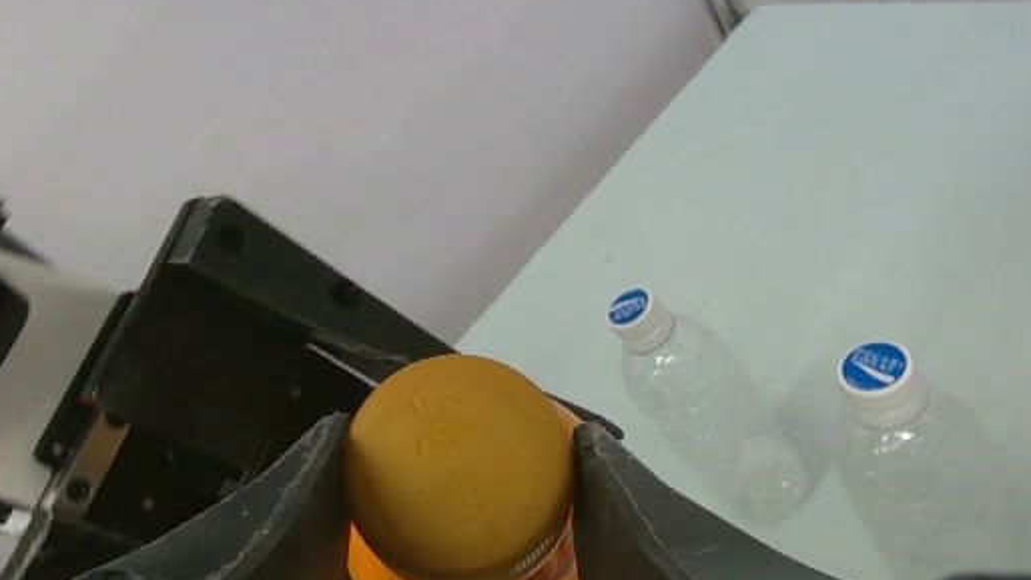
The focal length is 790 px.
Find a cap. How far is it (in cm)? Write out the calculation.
Location: (883, 384)
Endpoints: (862, 346), (903, 422)
Apparent size = √((903 − 862)² + (422 − 346)²) = 86 px
True size ≈ 3.4 cm
Depth = focal length × true size ÷ apparent size = 790 × 3.4 ÷ 86 = 31.2 cm
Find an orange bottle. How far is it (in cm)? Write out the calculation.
Location: (458, 452)
Endpoints: (352, 510), (570, 510)
Apparent size = 570 − 352 = 218 px
True size ≈ 3.5 cm
Depth = focal length × true size ÷ apparent size = 790 × 3.5 ÷ 218 = 12.7 cm
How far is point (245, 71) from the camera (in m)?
0.72
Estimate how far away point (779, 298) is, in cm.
63.9
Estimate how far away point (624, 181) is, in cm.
85.7
